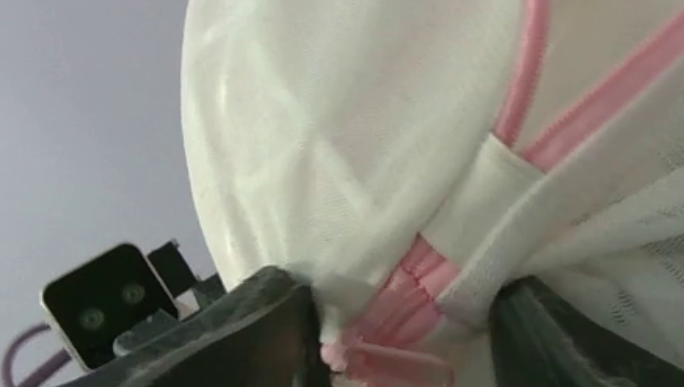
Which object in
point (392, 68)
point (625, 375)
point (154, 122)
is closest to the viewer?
point (625, 375)

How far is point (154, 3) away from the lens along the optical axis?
25.35 inches

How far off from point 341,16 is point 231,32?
40mm

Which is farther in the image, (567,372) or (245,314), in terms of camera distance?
(245,314)

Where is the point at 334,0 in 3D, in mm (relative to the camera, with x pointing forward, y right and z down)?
(147, -1, -41)

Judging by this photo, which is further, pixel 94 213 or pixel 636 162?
pixel 94 213

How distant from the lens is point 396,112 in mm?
136

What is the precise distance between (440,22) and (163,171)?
57.6 centimetres

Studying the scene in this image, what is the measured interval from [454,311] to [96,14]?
59.8 cm

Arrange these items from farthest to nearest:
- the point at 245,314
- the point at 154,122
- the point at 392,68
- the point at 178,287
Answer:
1. the point at 154,122
2. the point at 178,287
3. the point at 392,68
4. the point at 245,314

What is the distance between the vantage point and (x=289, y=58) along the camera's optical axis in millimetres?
154

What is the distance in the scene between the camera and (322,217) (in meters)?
0.14

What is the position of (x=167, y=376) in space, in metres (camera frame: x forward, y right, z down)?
(0.085, -0.021, 0.022)

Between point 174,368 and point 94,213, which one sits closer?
point 174,368

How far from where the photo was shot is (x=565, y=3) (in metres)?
0.13

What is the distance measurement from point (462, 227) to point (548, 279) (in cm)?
2.0

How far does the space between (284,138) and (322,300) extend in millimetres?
37

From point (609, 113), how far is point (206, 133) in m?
0.11

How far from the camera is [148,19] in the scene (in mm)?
646

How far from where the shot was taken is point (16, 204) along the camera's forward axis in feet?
2.22

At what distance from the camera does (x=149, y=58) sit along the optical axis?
654 mm

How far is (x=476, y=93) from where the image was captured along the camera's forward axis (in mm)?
124

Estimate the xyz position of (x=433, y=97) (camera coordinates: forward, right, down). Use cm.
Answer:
(13.1, 1.8, -1.8)
